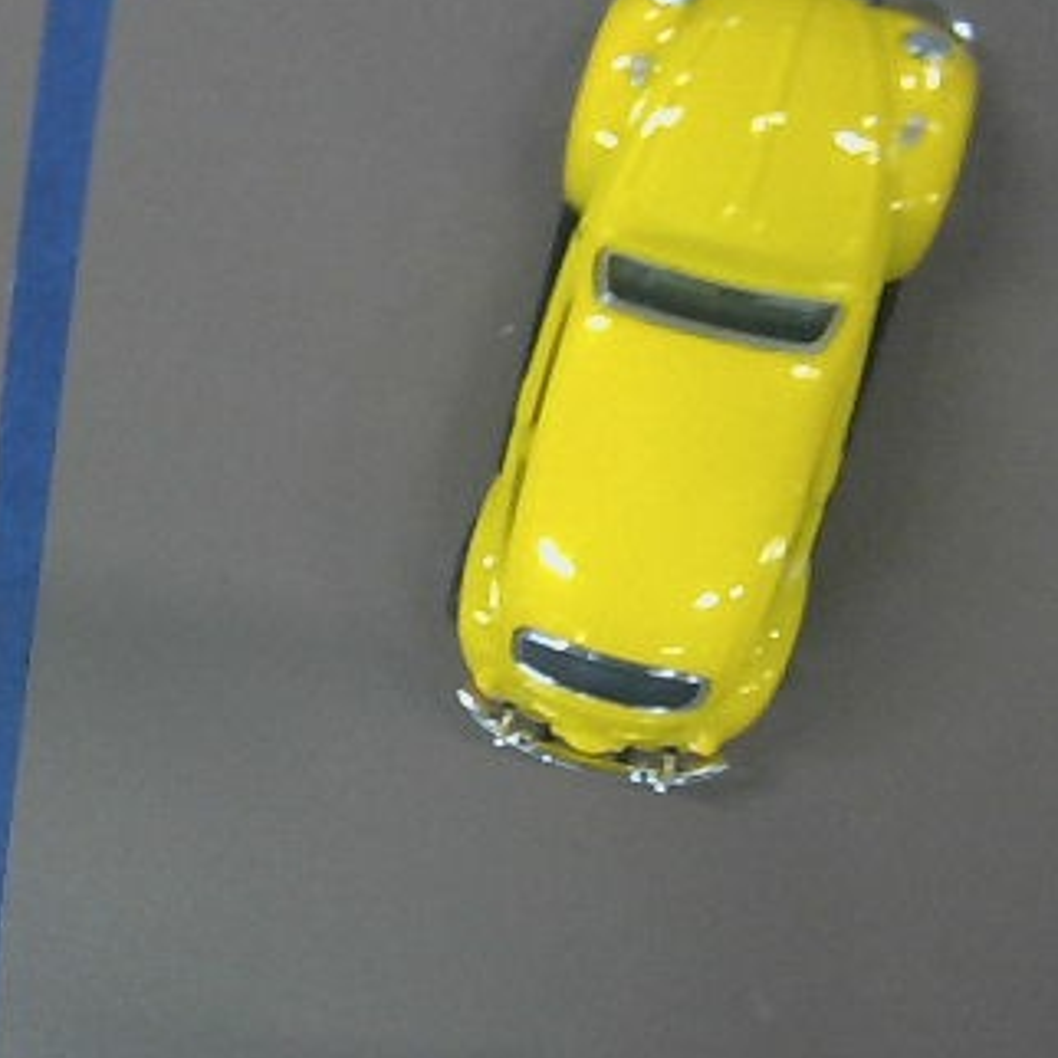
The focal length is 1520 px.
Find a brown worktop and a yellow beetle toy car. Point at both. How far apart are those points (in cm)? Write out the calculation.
Brown worktop: at (1013, 1043), depth: about 24.6 cm
Yellow beetle toy car: at (721, 356), depth: about 19.2 cm
Difference across the image: about 11.9 cm
Depth difference = 24.6 - 19.2 = 5.4 cm
Distance = sqrt(difference across the image^2 + depth difference^2) = sqrt(11.9^2 + 5.4^2) = 13.1 cm
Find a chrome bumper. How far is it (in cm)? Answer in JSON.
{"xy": [655, 770], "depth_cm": 22.0}
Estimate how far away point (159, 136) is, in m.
0.23
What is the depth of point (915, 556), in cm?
22.3
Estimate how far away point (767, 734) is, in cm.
23.7
